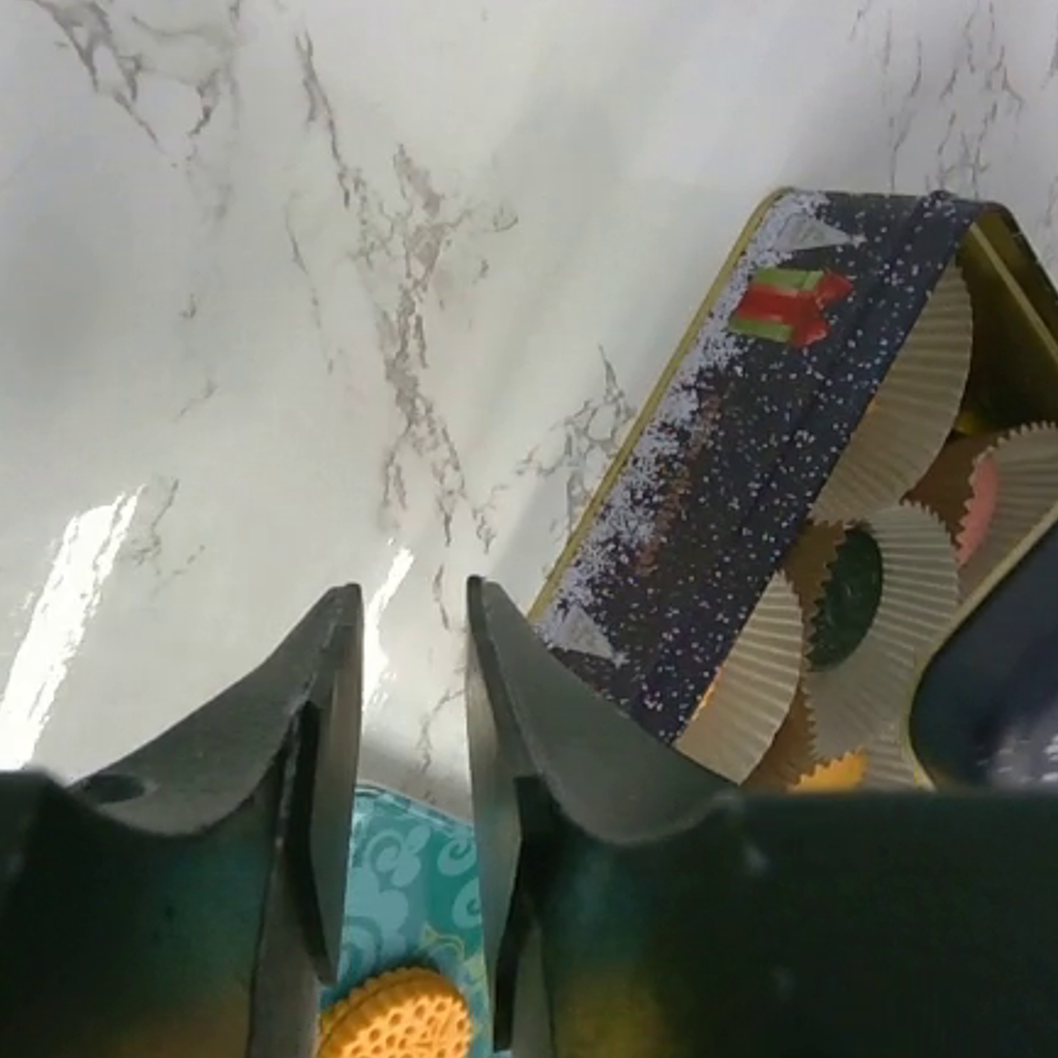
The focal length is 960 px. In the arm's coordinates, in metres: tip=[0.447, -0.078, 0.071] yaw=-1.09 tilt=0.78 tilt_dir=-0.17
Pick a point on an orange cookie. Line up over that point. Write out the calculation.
Orange cookie: at (401, 1022)
Spot straight below the gripper: (264, 511)
Gap right in the picture ≈ 0.026 m
Gap up in the picture ≈ -0.139 m
Picture right, in the arm's axes = (cos(yaw), sin(yaw)) = (cos(-1.09), sin(-1.09)) = (0.462, -0.887)
Picture up, in the arm's axes = (-sin(yaw), cos(yaw)) = (0.887, 0.462)
Move = gap right * picture right + gap up * picture up = 0.026 * (0.462, -0.887) + (-0.139) * (0.887, 0.462) = (-0.111, -0.087) m
New position = tip + move = (0.447, -0.078) + (-0.111, -0.087) = (0.336, -0.165) m
Length of the move = sqrt((-0.111)^2 + (-0.087)^2) = 0.141 m
Lined up before moving (within 0.02 m)? 0.141 >= 0.02, so no
